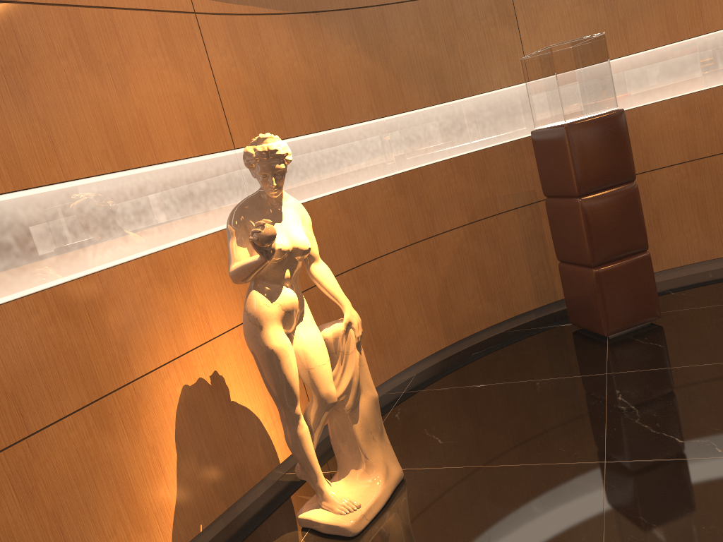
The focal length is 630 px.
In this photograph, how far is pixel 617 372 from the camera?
3.78m

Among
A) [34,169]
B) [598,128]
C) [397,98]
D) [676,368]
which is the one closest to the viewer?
[34,169]

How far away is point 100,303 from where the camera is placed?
107 inches

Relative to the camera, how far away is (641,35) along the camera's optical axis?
4.82m

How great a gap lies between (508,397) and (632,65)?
286 centimetres

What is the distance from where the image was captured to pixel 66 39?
2.73 meters

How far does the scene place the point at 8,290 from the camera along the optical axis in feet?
7.95

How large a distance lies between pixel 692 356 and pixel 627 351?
41 centimetres

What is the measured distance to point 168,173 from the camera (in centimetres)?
311

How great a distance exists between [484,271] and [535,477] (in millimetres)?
2159

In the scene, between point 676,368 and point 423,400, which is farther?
point 423,400

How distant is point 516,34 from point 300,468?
355 cm

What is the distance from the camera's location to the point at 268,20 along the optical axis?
3.80 m

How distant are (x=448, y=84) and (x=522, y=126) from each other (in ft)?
2.30

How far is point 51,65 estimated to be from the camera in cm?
267

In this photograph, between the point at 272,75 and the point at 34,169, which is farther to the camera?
the point at 272,75

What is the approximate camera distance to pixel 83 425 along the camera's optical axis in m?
2.60

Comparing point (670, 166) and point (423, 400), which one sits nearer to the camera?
point (423, 400)

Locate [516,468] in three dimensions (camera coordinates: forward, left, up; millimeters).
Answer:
(3041, -753, -962)

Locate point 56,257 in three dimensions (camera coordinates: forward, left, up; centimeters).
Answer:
(259, 126, 6)

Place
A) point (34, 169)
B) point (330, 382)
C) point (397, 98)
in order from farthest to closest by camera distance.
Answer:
point (397, 98) → point (330, 382) → point (34, 169)

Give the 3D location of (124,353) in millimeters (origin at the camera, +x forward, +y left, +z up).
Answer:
(2796, 1058, -370)

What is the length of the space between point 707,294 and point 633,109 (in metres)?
1.53
